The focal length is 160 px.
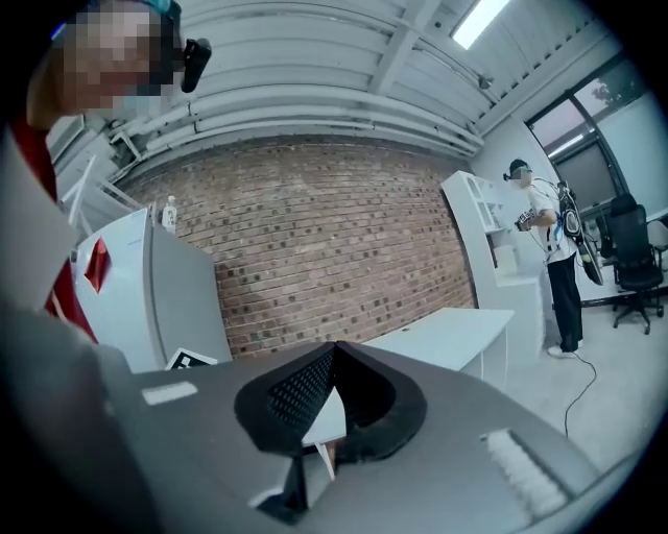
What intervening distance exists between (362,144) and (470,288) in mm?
1799

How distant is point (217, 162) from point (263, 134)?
1.545 ft

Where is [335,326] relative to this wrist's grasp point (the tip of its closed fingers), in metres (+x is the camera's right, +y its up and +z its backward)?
(0.000, -0.335, -0.857)

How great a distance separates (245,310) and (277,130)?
1.494 metres

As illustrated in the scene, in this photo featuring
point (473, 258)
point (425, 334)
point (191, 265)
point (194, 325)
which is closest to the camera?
point (194, 325)

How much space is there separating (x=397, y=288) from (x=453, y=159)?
2186 mm

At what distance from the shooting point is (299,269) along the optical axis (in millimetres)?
972

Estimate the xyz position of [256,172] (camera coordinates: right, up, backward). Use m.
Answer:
(-0.606, 0.706, -1.009)

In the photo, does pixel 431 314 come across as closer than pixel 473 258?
Yes

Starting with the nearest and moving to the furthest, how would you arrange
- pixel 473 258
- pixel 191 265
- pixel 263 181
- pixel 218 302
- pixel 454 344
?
pixel 191 265 → pixel 454 344 → pixel 218 302 → pixel 263 181 → pixel 473 258

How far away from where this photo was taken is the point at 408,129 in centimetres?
127.8

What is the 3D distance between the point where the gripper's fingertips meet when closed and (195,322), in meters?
0.709

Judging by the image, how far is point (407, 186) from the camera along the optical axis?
1321 mm

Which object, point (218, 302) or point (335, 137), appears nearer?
point (218, 302)

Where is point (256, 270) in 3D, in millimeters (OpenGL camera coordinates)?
(-495, -28, -907)

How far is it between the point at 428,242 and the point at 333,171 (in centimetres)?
100.6

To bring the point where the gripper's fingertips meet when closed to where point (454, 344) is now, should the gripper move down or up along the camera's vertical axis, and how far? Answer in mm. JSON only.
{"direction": "down", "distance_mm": 327}

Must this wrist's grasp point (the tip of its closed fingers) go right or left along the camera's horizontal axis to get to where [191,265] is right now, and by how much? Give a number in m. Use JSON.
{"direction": "left", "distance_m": 0.636}

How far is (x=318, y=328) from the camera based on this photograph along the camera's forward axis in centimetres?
93.9

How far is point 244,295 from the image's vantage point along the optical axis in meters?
0.866

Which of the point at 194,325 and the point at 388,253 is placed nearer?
the point at 194,325

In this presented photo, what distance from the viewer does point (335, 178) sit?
115.0 centimetres

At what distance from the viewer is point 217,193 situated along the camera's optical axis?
0.918 meters

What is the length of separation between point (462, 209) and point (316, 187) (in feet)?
4.481

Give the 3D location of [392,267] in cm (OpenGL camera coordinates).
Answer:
(41.9, -1.0, -113.2)

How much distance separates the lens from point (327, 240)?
104.8 centimetres

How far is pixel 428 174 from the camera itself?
4.728 ft
